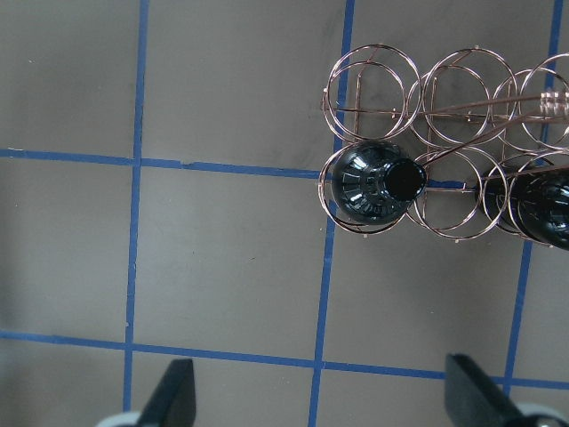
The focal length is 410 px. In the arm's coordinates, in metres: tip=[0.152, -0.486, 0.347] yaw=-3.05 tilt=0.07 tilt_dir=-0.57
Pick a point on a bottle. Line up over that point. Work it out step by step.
Bottle: pixel (376, 180)
Where the gripper would land: (313, 246)
Offset right in the image ~ 0.039 m
Offset up in the image ~ 0.074 m
Image right, in the arm's axes = (cos(yaw), sin(yaw)) = (cos(-3.05), sin(-3.05)) = (-0.996, -0.091)
Image up, in the arm's axes = (-sin(yaw), cos(yaw)) = (0.091, -0.996)
Move = offset right * image right + offset up * image up = 0.039 * (-0.996, -0.091) + 0.074 * (0.091, -0.996) = (-0.032, -0.077) m
New position = tip + move = (0.152, -0.486) + (-0.032, -0.077) = (0.120, -0.563) m
Length of the move = sqrt((-0.032)**2 + (-0.077)**2) = 0.083 m
Lined up to begin with (within 0.02 m)? 0.083 >= 0.02, so no
